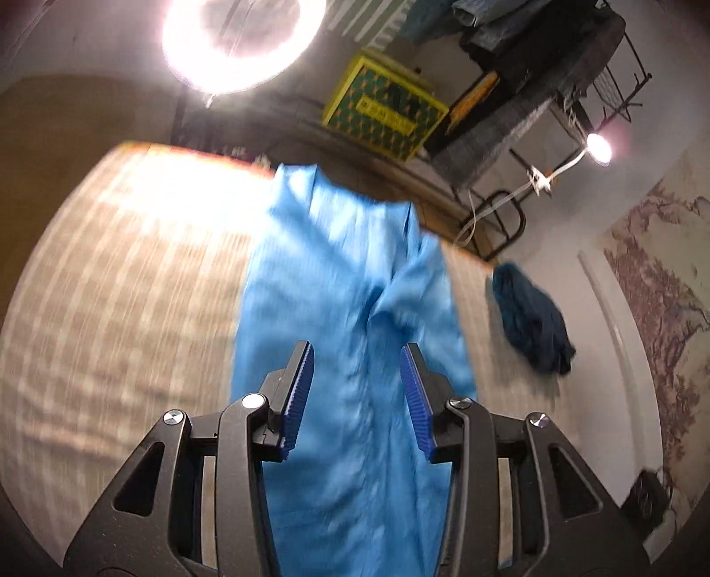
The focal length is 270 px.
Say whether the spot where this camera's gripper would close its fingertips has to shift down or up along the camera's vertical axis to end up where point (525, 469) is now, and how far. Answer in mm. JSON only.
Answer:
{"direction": "down", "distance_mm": 19}

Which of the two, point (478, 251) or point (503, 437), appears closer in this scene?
point (503, 437)

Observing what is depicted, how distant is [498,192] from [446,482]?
1355 millimetres

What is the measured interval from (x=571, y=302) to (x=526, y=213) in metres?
0.671

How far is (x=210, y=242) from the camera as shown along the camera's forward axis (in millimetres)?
283

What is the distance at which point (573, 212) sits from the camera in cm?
113.3

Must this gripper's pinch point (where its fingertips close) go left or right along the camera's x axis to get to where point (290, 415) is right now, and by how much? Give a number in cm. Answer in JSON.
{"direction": "left", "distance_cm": 2.0}

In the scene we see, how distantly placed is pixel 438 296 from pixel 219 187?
1.144 ft

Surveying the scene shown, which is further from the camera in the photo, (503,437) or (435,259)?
(435,259)

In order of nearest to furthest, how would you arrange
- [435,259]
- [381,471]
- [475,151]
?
[381,471] → [435,259] → [475,151]

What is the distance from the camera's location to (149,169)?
0.923 feet

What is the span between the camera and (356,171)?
1.153m

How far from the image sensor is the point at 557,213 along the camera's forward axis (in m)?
1.241

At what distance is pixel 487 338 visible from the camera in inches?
18.05

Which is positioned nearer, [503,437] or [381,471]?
[503,437]

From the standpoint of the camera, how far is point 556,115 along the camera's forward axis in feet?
2.481

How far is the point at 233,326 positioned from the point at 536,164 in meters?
1.731

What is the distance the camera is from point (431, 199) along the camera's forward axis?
1.373 meters

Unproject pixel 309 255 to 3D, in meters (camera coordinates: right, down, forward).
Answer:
(-0.055, -0.031, 0.327)

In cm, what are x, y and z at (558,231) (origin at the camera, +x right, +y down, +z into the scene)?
(113.8, -27.8, 122.3)

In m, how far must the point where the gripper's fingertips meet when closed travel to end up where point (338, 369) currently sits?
0.153

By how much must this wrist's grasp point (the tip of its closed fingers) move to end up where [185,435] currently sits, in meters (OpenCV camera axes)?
(-0.049, 0.010, -0.072)

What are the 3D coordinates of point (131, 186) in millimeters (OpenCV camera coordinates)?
(-296, -125, 254)

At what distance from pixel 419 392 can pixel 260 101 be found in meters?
0.929

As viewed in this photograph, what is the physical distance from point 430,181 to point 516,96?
0.478 m

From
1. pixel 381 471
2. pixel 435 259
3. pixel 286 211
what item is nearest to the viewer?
pixel 381 471

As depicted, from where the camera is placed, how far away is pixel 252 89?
66.6 centimetres
